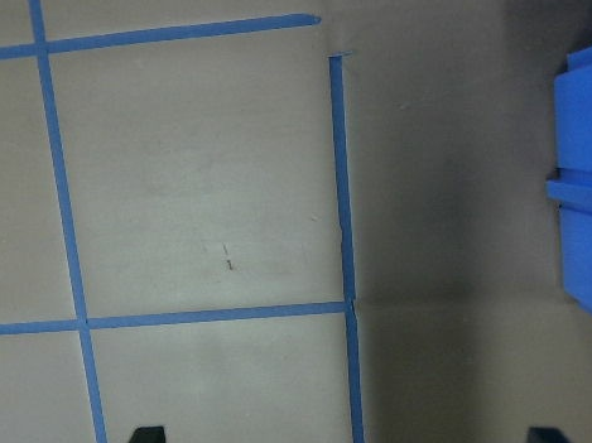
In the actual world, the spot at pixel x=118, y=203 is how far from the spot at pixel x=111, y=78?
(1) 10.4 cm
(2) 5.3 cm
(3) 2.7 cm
(1) 10.4 cm
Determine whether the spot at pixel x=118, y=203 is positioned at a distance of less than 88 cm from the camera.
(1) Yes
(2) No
(1) Yes
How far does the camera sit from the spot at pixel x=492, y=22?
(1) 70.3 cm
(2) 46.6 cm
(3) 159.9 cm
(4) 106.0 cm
(2) 46.6 cm
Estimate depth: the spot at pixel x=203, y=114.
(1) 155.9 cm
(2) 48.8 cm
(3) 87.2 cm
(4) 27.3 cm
(2) 48.8 cm
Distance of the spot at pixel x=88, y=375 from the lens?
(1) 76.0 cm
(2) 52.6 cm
(2) 52.6 cm
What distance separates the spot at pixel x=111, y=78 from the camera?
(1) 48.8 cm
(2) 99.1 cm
(1) 48.8 cm
